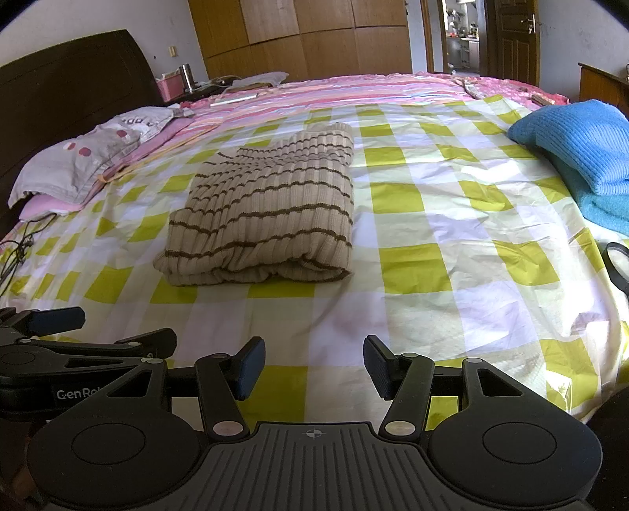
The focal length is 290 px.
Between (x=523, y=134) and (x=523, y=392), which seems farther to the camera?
(x=523, y=134)

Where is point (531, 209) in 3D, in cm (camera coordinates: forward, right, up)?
(25.8, 24.2, 6.9)

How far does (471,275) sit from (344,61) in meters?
2.337

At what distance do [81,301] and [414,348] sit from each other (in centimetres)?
36.5

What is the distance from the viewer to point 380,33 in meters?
1.666

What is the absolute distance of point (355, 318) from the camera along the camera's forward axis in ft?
0.684

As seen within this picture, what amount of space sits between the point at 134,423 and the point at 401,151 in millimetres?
433

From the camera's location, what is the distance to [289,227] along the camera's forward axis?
230 millimetres

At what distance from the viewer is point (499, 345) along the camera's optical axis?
6.66 inches

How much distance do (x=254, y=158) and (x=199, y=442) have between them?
0.363 meters

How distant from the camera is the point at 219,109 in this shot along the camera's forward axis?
1007 millimetres

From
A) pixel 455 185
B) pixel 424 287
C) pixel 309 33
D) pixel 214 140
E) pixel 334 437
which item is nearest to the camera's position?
pixel 334 437

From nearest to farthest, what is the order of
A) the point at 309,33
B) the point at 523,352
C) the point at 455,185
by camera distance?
the point at 523,352
the point at 455,185
the point at 309,33

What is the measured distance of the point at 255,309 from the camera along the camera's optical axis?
9.07 inches

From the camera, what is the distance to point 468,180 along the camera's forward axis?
1.038 ft

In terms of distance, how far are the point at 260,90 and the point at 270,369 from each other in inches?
54.42

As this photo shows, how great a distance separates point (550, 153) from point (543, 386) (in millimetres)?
353

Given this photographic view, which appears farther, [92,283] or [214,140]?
[214,140]

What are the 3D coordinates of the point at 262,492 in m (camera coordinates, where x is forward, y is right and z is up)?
(0.039, -0.009, -0.038)

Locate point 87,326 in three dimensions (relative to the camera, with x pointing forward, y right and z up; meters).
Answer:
(0.244, -0.249, -0.061)

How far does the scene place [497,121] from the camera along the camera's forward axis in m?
0.459

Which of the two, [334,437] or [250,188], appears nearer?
[334,437]

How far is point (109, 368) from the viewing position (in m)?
0.082
